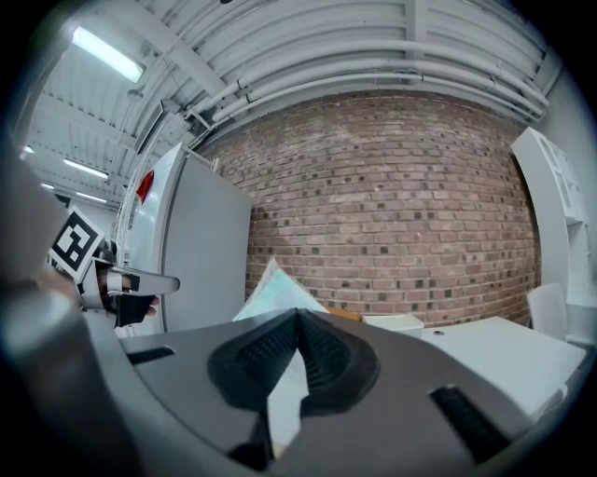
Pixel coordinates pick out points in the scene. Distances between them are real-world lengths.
Q1. Estimate the distance that separates point (x=394, y=307) and point (x=403, y=139). Roughly is fine.
A1. Estimated: 1037 millimetres.

Q2. Tell me how far into the scene point (x=388, y=276) sits, measured from the camera. Roughly is fine.
A2. Somewhere near 633 millimetres.

Q3. Depth of point (x=245, y=291) from the viewer? Roughly is fine.
A3. Estimated at 899 millimetres.

Q4. Let me know the depth of point (x=266, y=247). Roughly is fine.
A4. Point (x=266, y=247) sits about 890 millimetres away.

Q5. Find the depth of point (x=394, y=307). Roughly is fine.
A5. 597 millimetres from the camera.

Q6. So how far away from us is point (x=403, y=139) in this picture? Roughly is fine.
A6. Somewhere near 685 millimetres.

